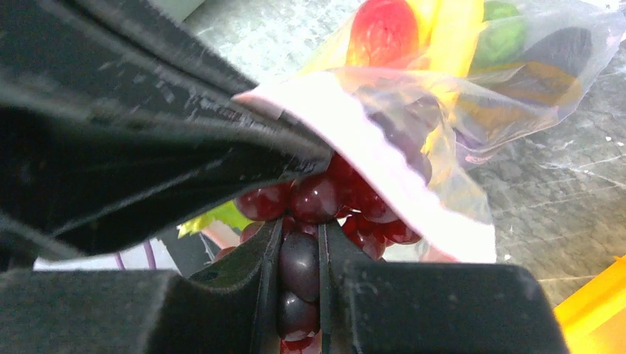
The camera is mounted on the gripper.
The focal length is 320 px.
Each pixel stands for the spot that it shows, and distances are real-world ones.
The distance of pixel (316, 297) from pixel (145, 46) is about 3 inches.
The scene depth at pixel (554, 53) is 11 inches.
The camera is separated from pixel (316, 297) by 4 inches.
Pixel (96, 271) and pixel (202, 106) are 2 inches apart.
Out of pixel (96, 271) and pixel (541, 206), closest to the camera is pixel (96, 271).
